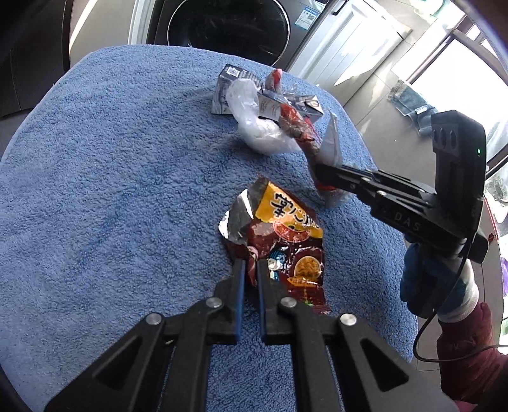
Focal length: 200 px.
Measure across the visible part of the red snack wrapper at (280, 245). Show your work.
True span ≈ 8.5 cm
Edge pixels: (227, 211), (323, 272)
Apparent span = √((323 − 227)² + (272 − 211)²) = 114 px
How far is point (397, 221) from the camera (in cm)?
10.7
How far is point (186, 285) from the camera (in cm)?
11.8
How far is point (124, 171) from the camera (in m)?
0.133
